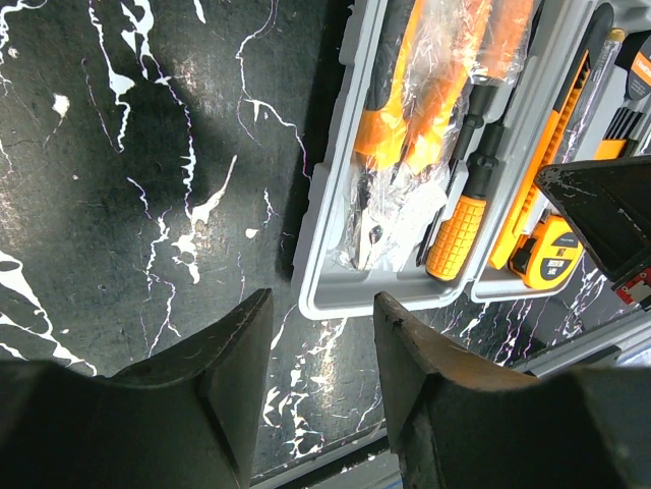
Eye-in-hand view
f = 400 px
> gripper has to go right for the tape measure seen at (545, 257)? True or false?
true
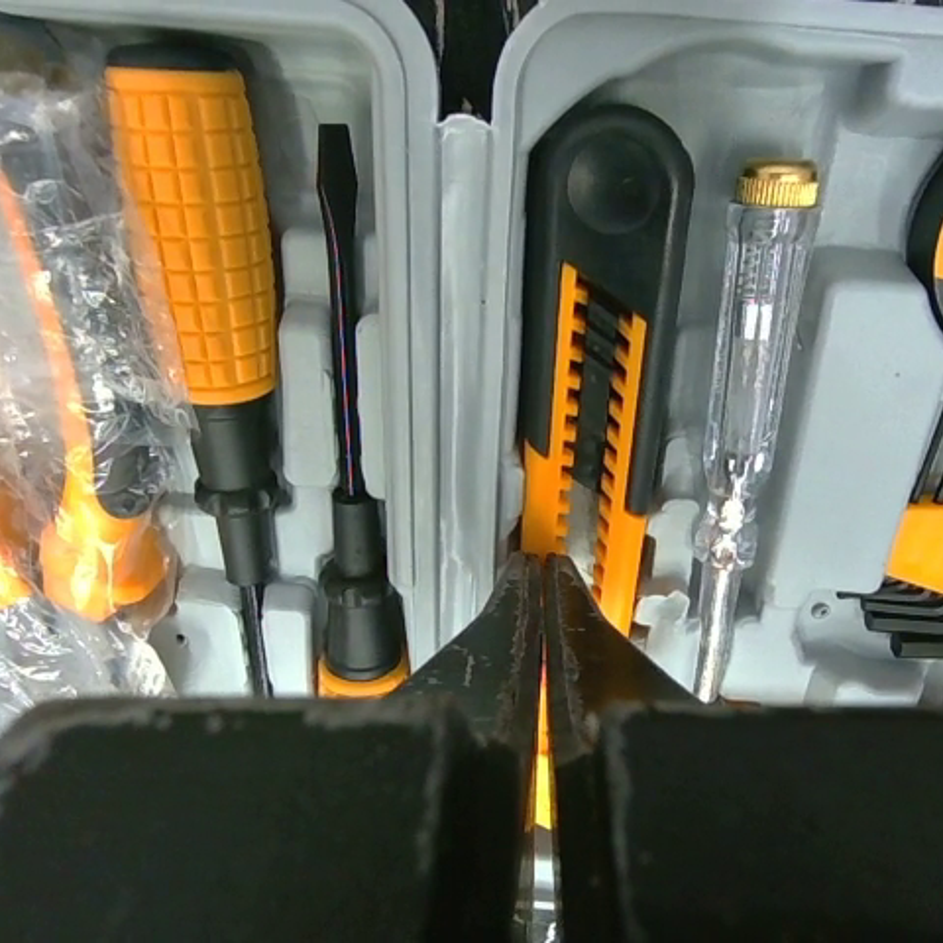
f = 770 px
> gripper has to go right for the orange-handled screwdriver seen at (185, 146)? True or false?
false
